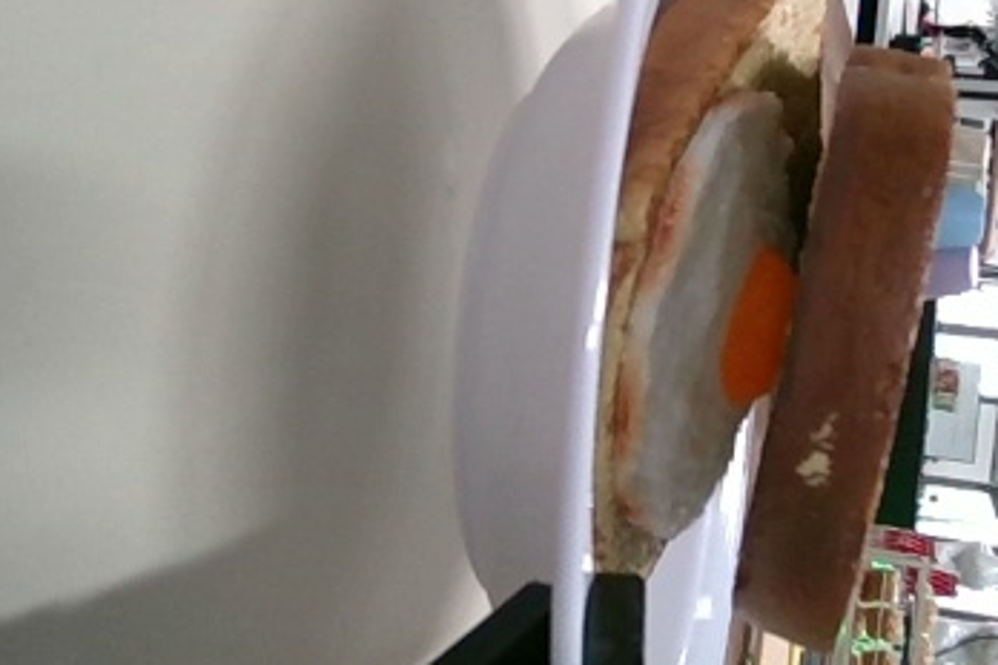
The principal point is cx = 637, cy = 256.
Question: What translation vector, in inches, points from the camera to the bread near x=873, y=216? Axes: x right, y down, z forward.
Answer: (1.3, -0.2, 6.0)

